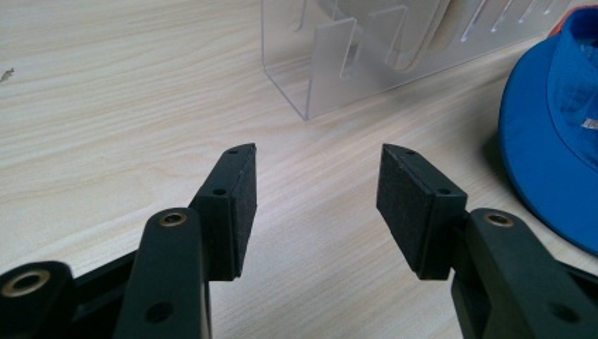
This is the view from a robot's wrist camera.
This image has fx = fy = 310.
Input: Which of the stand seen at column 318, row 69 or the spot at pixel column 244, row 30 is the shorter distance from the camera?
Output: the stand seen at column 318, row 69
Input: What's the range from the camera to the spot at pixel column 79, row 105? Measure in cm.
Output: 20.6 cm
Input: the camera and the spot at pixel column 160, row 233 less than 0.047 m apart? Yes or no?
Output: no
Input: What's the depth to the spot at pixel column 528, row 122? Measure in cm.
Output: 18.6 cm
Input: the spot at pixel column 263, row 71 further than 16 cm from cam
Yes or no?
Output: yes
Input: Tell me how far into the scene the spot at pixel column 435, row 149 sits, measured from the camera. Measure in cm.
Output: 20.9 cm
